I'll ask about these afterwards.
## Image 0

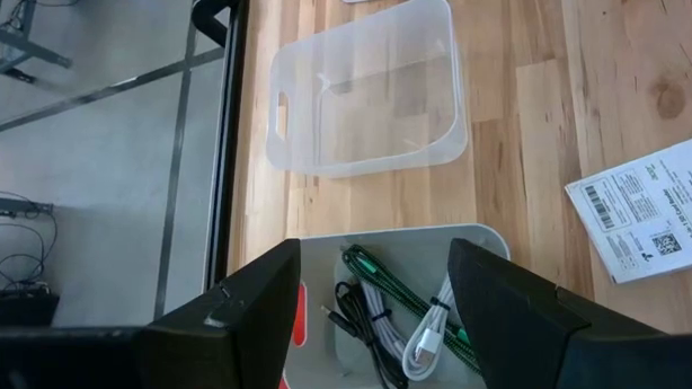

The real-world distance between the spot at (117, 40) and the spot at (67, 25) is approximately 90cm.
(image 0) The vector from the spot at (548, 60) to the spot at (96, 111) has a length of 307cm.
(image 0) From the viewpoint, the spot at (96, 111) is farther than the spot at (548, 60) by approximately 229cm.
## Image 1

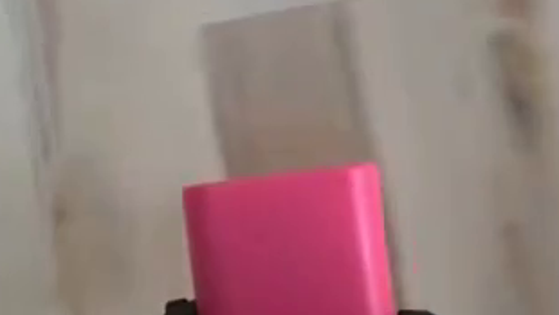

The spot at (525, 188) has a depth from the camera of 16cm.
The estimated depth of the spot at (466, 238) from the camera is 16cm.
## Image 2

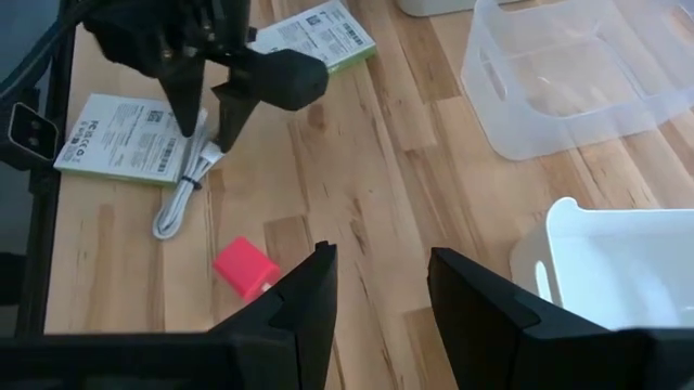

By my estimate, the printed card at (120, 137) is 33cm from the camera.
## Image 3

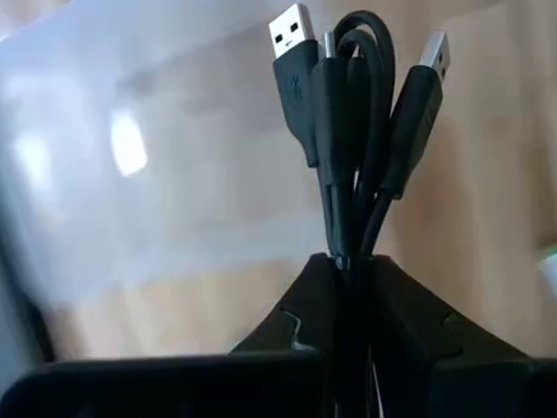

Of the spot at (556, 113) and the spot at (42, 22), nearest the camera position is the spot at (556, 113).
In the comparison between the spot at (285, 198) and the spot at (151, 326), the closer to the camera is the spot at (285, 198).
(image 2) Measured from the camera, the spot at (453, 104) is 36cm away.
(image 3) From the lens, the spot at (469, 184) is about 21cm away.
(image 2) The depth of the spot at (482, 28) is 30cm.
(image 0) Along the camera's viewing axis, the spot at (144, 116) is 231cm out.
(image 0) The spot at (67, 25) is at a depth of 312cm.
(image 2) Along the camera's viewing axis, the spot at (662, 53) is 39cm out.
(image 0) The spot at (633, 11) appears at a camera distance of 31cm.
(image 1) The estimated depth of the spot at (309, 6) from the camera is 16cm.
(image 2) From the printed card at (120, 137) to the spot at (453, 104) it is 33cm.
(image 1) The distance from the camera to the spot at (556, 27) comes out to 16cm.
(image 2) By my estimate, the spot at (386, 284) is 29cm from the camera.
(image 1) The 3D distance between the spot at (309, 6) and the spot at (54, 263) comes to 10cm.
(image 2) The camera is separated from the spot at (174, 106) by 28cm.
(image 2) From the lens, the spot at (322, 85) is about 26cm away.
